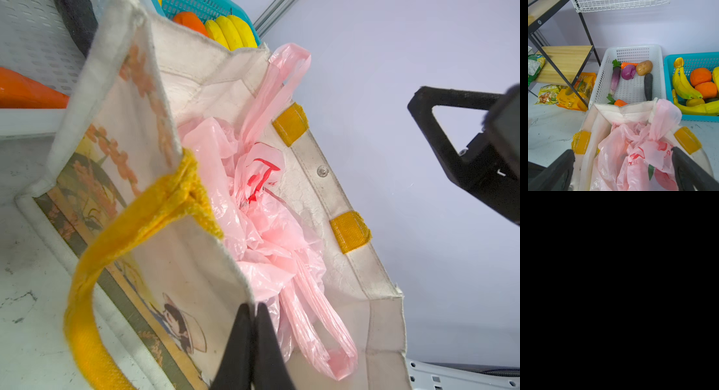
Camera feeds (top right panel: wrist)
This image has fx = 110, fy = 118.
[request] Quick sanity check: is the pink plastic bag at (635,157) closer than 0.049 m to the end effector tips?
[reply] No
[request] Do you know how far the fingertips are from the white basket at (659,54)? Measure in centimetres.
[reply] Looks like 44.8 cm.
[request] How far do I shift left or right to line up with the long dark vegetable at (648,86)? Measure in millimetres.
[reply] Around 121 mm right.
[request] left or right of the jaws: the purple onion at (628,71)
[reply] Hmm, right.
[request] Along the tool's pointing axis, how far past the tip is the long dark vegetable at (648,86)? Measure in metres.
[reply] That'd be 0.358 m.
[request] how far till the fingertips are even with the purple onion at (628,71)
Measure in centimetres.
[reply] Something like 41.4 cm.
